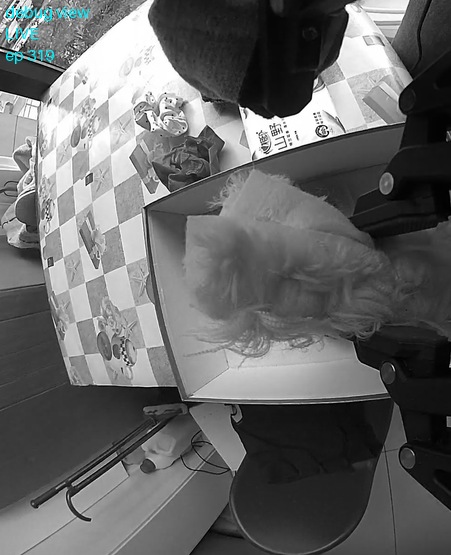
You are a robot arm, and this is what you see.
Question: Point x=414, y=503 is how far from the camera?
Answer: ~0.687 m.

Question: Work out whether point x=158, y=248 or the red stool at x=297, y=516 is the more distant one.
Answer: The red stool at x=297, y=516.

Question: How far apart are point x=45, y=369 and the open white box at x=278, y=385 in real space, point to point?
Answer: ~0.718 m.

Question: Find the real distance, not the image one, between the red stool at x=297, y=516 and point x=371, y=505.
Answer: ~0.681 m.

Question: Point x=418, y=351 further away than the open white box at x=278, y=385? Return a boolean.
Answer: False

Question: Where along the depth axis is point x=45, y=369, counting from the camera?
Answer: ~0.672 m.

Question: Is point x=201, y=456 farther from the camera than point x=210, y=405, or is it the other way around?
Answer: Point x=201, y=456.

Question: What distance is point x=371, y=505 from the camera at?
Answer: ~0.773 m.

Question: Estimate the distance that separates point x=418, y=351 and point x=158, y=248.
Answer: ~0.264 m.

